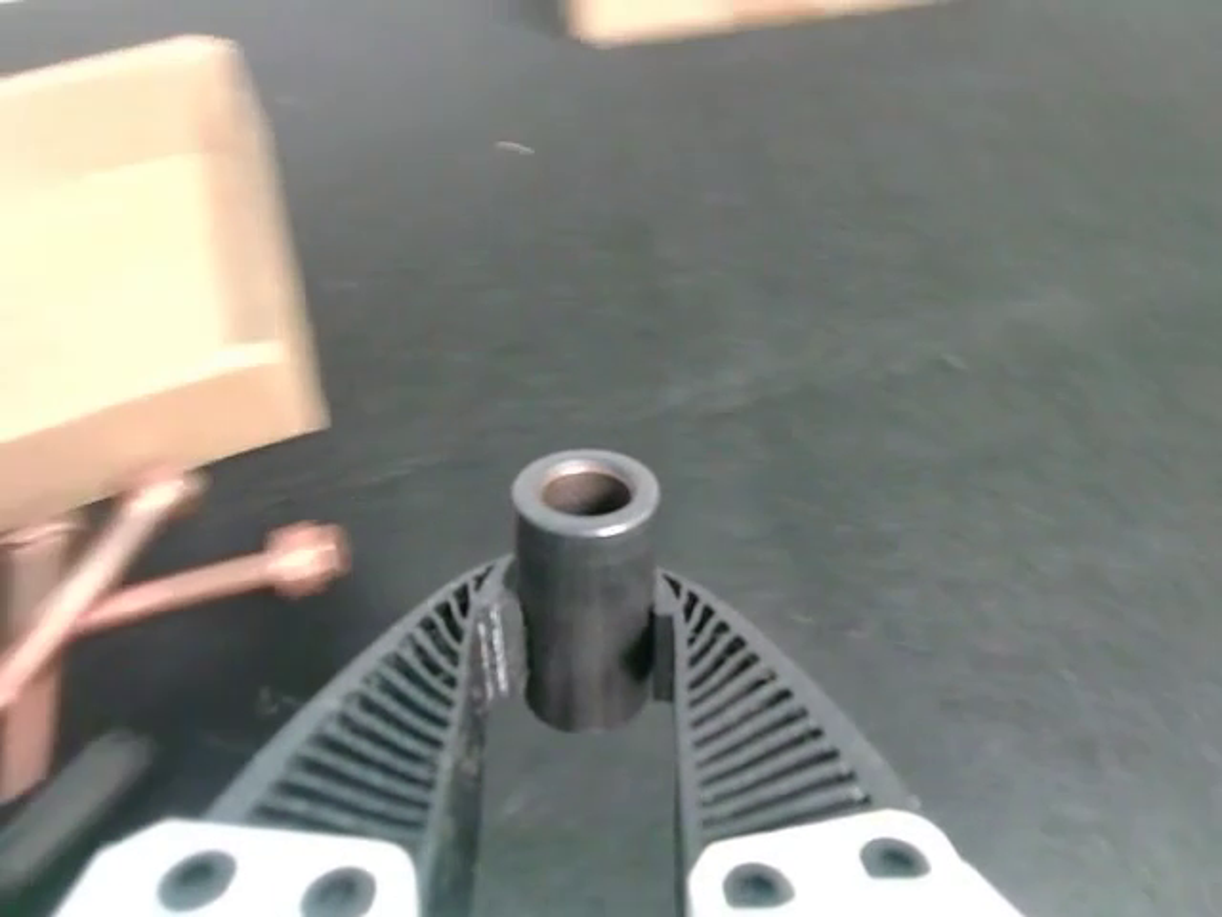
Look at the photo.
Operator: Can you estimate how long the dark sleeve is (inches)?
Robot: Approximately 1.6 in
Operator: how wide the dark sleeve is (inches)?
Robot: Approximately 0.8 in
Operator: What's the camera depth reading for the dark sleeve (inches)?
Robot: Approximately 4.5 in
